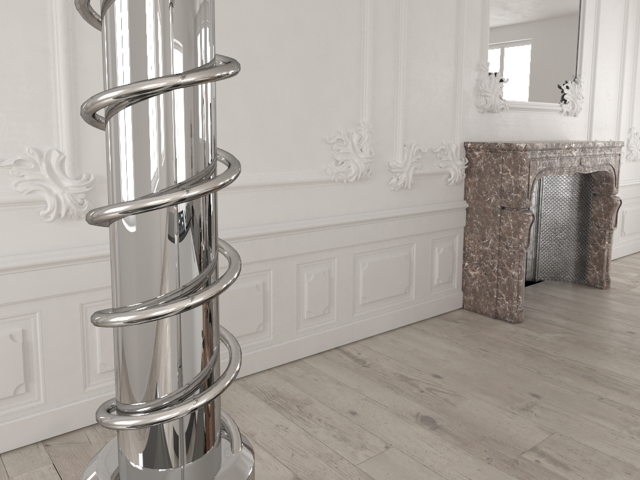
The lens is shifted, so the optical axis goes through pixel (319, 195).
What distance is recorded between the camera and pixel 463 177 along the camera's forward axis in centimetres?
396

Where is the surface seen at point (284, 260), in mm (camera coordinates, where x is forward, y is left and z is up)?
(3058, 199, -361)

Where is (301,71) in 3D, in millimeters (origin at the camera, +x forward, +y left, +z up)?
(3021, 101, 679)

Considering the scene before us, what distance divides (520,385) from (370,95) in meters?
1.81

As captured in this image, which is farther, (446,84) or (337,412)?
(446,84)

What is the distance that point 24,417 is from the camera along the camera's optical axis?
229 centimetres

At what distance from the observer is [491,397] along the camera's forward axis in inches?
108

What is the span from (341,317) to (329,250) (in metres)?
0.44

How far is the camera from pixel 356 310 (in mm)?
3464

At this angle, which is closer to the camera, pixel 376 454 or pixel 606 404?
pixel 376 454

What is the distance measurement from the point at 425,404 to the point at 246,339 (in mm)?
979

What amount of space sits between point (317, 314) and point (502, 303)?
4.72 feet

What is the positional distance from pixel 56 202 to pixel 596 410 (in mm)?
2619

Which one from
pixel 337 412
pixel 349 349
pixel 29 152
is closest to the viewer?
pixel 29 152

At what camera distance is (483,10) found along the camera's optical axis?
396 cm

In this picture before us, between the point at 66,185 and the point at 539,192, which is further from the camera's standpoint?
the point at 539,192

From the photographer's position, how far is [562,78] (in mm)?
4764

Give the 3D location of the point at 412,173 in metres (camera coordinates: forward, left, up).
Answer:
(3.60, -0.60, 0.15)

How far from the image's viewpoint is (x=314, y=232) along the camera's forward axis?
316 centimetres

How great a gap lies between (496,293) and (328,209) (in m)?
1.49

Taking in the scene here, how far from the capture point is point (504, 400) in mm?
2730

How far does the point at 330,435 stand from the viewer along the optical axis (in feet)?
7.88

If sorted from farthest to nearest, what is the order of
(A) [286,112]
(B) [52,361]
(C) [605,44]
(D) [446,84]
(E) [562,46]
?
(C) [605,44], (E) [562,46], (D) [446,84], (A) [286,112], (B) [52,361]
